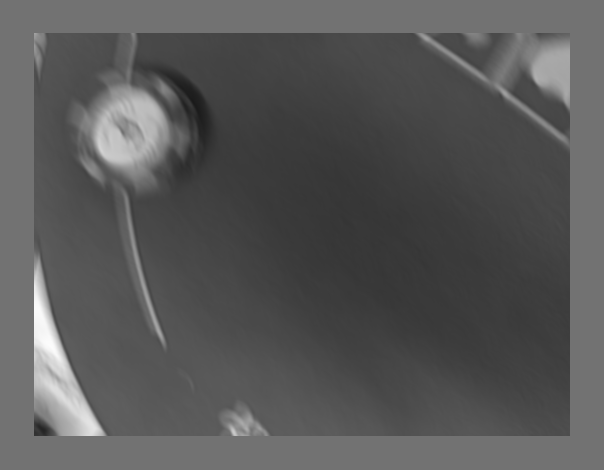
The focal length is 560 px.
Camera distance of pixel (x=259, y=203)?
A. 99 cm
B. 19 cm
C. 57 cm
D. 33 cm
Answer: B. 19 cm
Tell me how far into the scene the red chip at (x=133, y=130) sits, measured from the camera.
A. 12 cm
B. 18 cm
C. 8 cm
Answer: B. 18 cm
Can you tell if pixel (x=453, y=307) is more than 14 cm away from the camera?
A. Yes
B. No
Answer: A. Yes
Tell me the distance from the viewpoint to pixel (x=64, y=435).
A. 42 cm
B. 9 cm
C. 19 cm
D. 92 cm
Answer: C. 19 cm
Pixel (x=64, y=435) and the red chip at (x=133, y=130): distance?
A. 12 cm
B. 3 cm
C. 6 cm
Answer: A. 12 cm
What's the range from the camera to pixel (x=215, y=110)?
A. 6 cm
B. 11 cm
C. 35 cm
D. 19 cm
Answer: D. 19 cm
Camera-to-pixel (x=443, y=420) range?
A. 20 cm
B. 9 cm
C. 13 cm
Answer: A. 20 cm
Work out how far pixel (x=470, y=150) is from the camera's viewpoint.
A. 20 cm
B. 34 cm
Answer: A. 20 cm
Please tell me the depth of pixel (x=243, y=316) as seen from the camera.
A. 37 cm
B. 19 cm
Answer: B. 19 cm
